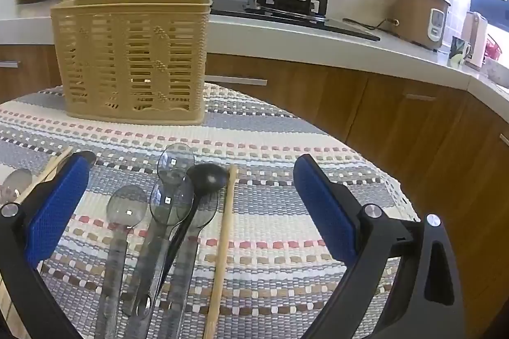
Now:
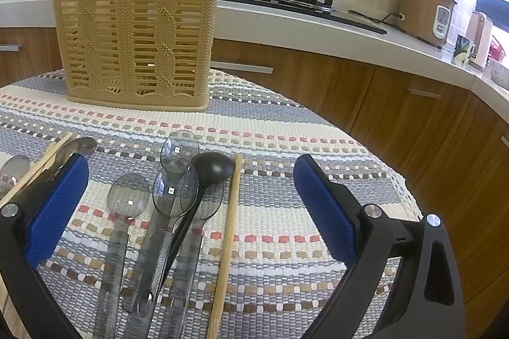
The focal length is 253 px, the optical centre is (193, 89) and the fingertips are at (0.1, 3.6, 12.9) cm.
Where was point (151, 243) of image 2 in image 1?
[149, 251]
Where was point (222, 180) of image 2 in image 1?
[216, 189]
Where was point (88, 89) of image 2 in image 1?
[87, 105]
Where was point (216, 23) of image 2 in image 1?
[208, 40]
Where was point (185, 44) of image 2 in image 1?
[179, 60]
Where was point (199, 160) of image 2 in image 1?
[195, 171]
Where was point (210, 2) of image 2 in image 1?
[202, 19]
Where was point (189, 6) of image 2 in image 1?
[182, 23]
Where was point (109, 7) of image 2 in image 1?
[105, 26]
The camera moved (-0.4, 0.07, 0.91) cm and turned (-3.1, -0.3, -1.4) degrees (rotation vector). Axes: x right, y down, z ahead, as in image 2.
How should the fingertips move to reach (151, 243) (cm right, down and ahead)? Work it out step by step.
Same point in image 1: (149, 251)
Lens distortion: too large to triangulate
Estimated depth ~ 13.7 cm
Right of the camera ~ -2.7 cm
Down from the camera ~ 9.7 cm
Offset = (right, down, depth) - fingertips = (-2.7, 9.7, 13.7) - (0.1, 3.6, 12.9) = (-2.8, 6.1, 0.8) cm
Is that point where the fingertips would close? no
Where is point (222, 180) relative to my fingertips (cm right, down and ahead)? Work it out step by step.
Same point in image 1: (216, 189)
Lens distortion: small
Corrected for the turn = (216, 189) rotated by (3.1, 0.3, 1.4) degrees = (215, 174)
Shift in x = 215 - 222 = -7 px, too small to triangulate
Estimated depth ~ 17.9 cm
Right of the camera ~ 2.2 cm
Down from the camera ~ 6.7 cm
Offset = (right, down, depth) - fingertips = (2.2, 6.7, 17.9) - (0.1, 3.6, 12.9) = (2.1, 3.1, 5.0) cm
Is that point where the fingertips would close? no
